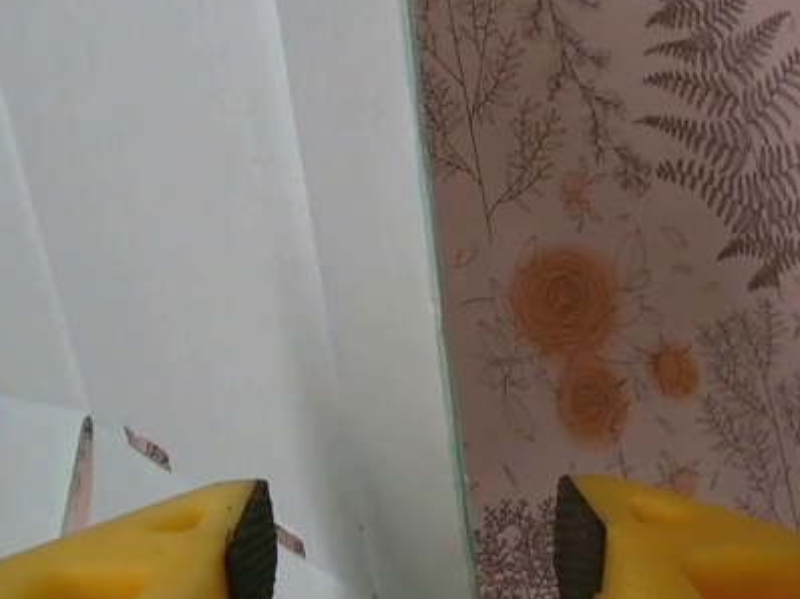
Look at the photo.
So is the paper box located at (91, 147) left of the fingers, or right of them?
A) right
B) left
B)
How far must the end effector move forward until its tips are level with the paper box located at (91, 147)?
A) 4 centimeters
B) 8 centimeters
B)
